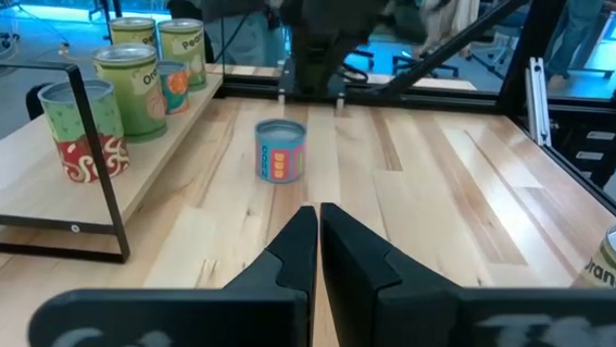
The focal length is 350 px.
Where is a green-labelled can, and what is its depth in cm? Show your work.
Pixel: (124, 61)
Edges: (122, 44), (141, 140)
Size in the image = sqrt((141 - 122)^2 + (140 - 44)^2) = 98 px
Physical size: about 11.0 cm
Depth = focal length * physical size / size in the image = 350 * 11.0 / 98 = 39.3 cm
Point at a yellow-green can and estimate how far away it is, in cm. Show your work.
Pixel: (132, 29)
Edges: (110, 32), (154, 32)
Size in the image = 154 - 110 = 44 px
Physical size: about 5.9 cm
Depth = focal length * physical size / size in the image = 350 * 5.9 / 44 = 46.9 cm
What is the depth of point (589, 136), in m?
0.646
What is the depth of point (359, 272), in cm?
6.8
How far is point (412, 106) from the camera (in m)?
0.653
